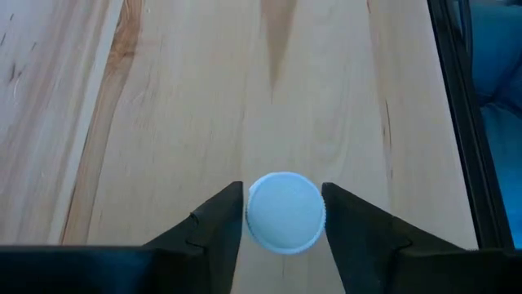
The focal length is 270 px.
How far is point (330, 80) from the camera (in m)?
0.19
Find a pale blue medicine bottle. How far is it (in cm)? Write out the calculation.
Pixel: (285, 213)
Opposite edges: (285, 171), (285, 254)
Apparent size = 254 - 171 = 83 px
True size ≈ 2.6 cm
Depth = focal length × true size / apparent size = 270 × 2.6 / 83 = 8.5 cm
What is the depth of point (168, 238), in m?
0.06
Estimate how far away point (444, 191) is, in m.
0.17
